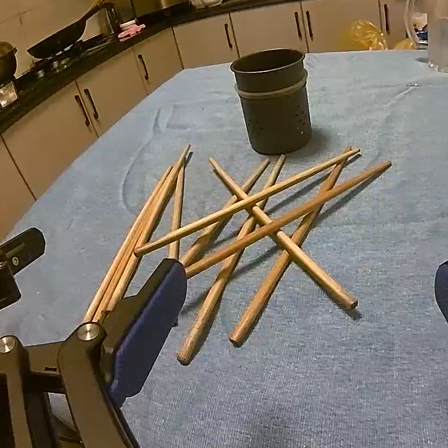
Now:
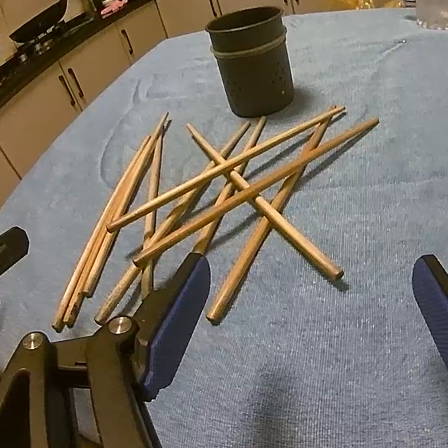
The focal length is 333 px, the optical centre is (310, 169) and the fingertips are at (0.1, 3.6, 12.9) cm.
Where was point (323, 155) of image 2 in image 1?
[339, 195]
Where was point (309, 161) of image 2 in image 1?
[326, 200]
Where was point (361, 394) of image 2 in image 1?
[371, 410]
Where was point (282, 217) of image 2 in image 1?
[301, 250]
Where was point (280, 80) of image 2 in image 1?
[300, 122]
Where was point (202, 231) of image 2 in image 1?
[226, 261]
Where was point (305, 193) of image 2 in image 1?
[322, 230]
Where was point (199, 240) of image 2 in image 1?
[222, 269]
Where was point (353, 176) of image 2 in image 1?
[366, 216]
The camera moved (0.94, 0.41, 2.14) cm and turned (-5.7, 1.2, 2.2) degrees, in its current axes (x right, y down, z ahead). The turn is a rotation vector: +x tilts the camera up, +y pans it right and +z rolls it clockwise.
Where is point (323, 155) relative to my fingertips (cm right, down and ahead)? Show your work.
In image 1: (339, 195)
Lens distortion: small
With the camera's turn undone = (339, 195) rotated by (5.7, -1.2, -2.2) degrees = (332, 161)
Parallax in x = 332 - 323 = 9 px, too small to triangulate
Depth by eye ≈ 26.9 cm
Right of the camera = (x - centre x) · depth / focal length = (323 - 310) · 26.9 / 333 = 1.1 cm
Down from the camera = (y - centre y) · depth / focal length = (155 - 169) · 26.9 / 333 = -1.1 cm
From the fingertips = (right, down, depth) - fingertips = (1.1, -1.1, 26.9) - (0.1, 3.6, 12.9) = (1.0, -4.7, 14.0) cm
Would the fingertips close on that exact spot? no
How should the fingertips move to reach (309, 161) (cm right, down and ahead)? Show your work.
In image 1: (326, 200)
Lens distortion: too large to triangulate
Depth by eye ≈ 26.1 cm
Right of the camera = (x - centre x) · depth / focal length = (309 - 310) · 26.1 / 333 = -0.1 cm
Down from the camera = (y - centre y) · depth / focal length = (161 - 169) · 26.1 / 333 = -0.6 cm
From the fingertips = (right, down, depth) - fingertips = (-0.1, -0.6, 26.1) - (0.1, 3.6, 12.9) = (-0.2, -4.2, 13.2) cm
Would the fingertips close on that exact spot? no
